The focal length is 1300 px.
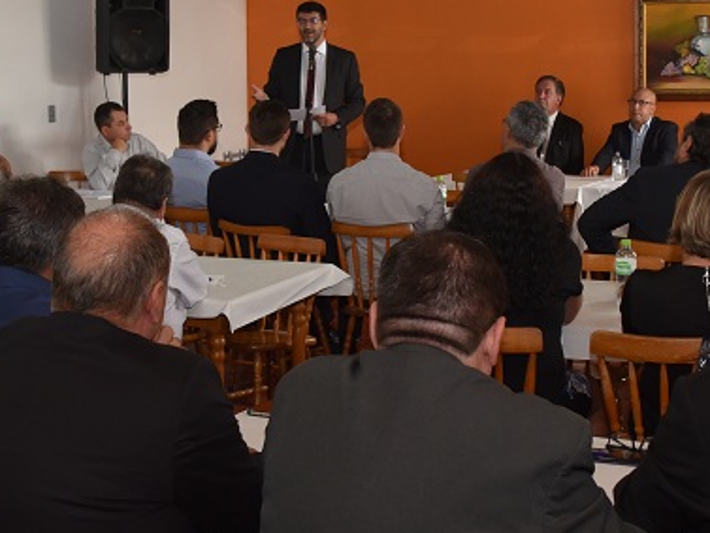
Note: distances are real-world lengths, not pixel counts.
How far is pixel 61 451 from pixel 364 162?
3.97 m

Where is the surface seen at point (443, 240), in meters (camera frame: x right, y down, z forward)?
(0.14, -0.04, 2.03)

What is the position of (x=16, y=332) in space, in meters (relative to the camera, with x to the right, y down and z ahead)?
(-0.57, 0.11, 2.23)

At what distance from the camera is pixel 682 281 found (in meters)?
3.50

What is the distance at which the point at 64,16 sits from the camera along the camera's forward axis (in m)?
9.03

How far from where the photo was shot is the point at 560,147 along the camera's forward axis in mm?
9460

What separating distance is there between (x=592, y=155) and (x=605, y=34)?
37.0 inches

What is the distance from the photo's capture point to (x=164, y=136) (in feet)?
33.0

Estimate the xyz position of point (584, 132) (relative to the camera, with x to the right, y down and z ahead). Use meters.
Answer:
(1.80, -1.05, 10.15)

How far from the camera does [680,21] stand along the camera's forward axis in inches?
379

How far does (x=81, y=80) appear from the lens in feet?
30.3

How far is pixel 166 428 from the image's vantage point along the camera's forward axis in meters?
2.09

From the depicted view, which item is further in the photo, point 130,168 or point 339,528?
point 130,168

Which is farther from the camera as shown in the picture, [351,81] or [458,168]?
[458,168]

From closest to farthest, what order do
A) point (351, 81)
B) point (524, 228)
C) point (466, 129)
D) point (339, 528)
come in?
point (339, 528) → point (524, 228) → point (351, 81) → point (466, 129)

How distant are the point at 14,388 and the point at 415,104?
28.6 feet

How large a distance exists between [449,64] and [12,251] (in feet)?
25.2

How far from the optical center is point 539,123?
6016mm

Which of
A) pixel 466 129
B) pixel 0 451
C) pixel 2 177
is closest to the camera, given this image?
pixel 0 451

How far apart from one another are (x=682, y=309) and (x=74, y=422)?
194 cm

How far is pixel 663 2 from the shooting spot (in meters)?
9.63

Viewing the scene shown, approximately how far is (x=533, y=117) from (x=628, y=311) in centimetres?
256
